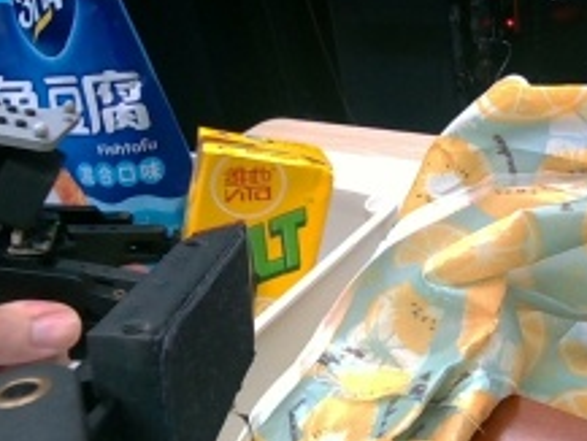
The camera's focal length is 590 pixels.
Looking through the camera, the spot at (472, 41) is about one hundred eighty-four centimetres away.
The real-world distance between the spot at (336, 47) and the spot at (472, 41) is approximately fifty-two centimetres.
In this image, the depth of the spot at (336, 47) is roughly one hundred sixty-one centimetres.
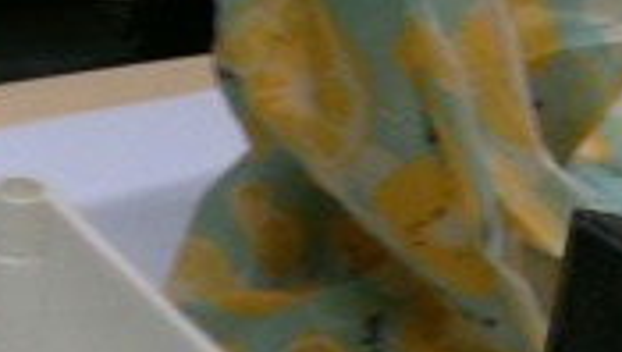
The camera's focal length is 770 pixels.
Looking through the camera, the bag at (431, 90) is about eighteen centimetres away.
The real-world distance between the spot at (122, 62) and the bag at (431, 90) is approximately one hundred three centimetres.
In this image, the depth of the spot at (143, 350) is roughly twenty-three centimetres.
